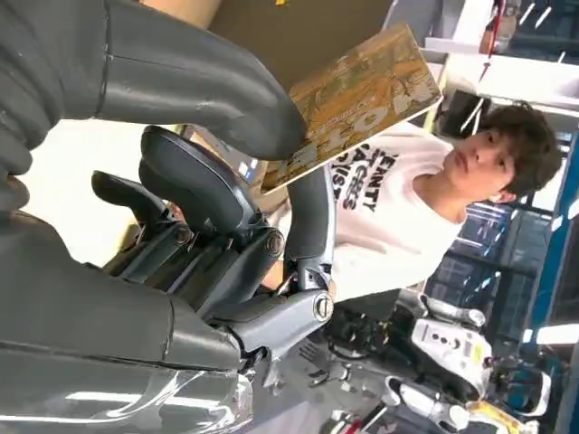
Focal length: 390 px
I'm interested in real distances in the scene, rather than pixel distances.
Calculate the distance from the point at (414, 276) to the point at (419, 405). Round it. Approx. 98 centimetres.
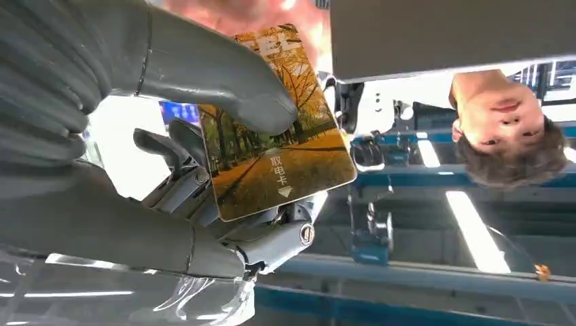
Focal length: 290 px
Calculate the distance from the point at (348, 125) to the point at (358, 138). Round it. Approx. 15 centimetres.
